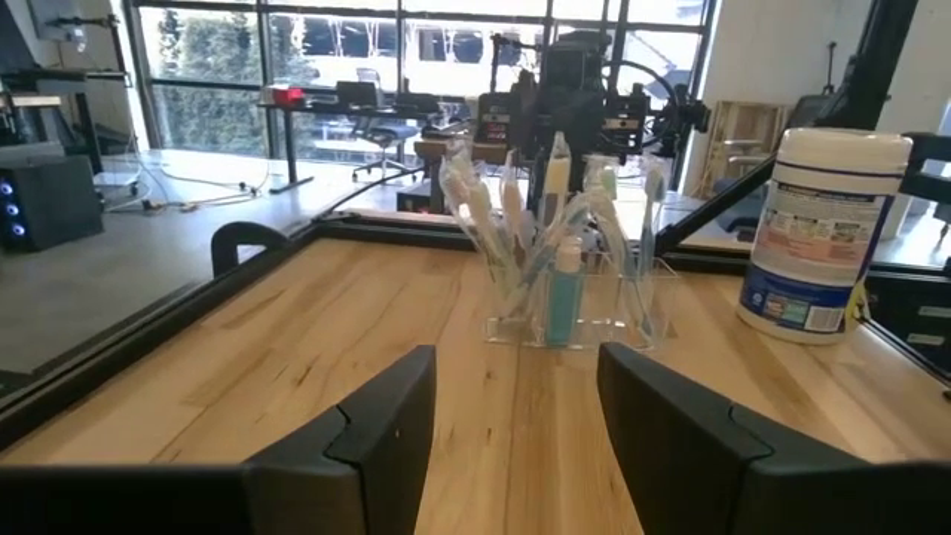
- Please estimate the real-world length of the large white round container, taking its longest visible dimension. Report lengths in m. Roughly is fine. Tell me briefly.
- The estimate for the length of the large white round container is 0.21 metres.
